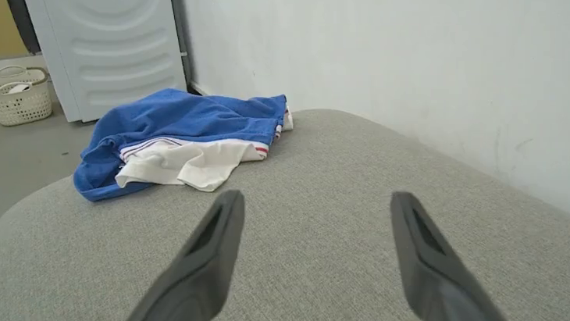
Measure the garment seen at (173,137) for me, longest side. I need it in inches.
8.8 inches
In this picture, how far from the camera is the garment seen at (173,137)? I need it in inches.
17.9 inches
